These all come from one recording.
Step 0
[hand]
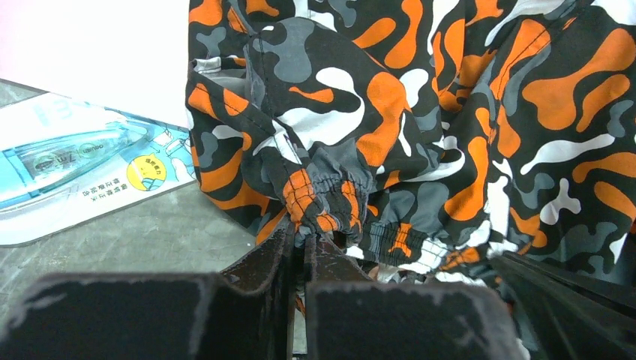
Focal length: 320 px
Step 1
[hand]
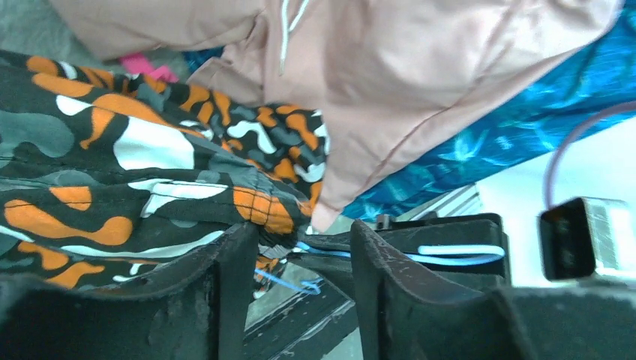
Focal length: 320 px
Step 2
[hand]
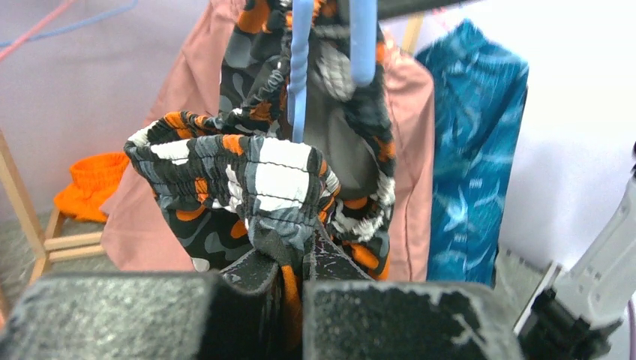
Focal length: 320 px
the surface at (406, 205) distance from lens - 457 mm.
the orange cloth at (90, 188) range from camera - 589 mm.
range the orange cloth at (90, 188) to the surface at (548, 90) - 903 mm.
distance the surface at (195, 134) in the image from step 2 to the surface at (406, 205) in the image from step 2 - 373 mm.
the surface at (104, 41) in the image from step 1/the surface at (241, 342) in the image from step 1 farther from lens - The surface at (104, 41) in the image from step 1.
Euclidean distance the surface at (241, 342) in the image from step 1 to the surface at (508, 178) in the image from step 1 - 798 mm.
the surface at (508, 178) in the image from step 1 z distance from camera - 751 mm.
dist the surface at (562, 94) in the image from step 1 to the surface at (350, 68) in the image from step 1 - 227 mm.
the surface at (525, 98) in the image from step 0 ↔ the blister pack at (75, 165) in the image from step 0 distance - 285 mm.
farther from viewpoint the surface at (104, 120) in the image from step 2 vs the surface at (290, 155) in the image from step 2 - The surface at (104, 120) in the image from step 2.
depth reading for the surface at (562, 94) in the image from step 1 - 331 mm.
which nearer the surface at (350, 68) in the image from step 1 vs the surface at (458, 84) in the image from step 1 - The surface at (458, 84) in the image from step 1.
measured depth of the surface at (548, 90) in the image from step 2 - 641 mm.
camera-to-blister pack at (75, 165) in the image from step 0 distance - 179 mm.
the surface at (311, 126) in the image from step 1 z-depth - 408 mm.
